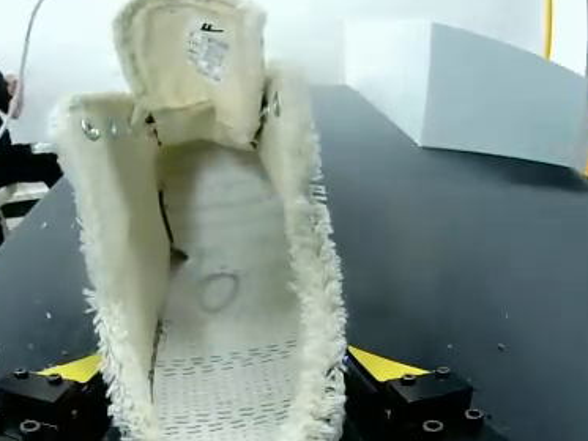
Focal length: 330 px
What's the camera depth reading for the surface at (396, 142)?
358 mm
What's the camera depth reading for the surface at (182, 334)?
118 mm
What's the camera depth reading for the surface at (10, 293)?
139 mm
